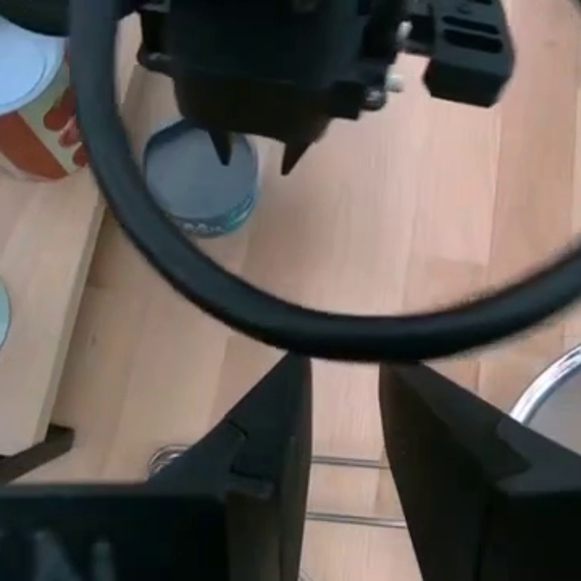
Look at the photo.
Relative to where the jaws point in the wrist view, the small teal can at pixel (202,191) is 7 millimetres up.
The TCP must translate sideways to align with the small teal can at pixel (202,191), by 63 millimetres left.
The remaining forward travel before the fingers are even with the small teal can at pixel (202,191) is 186 millimetres.
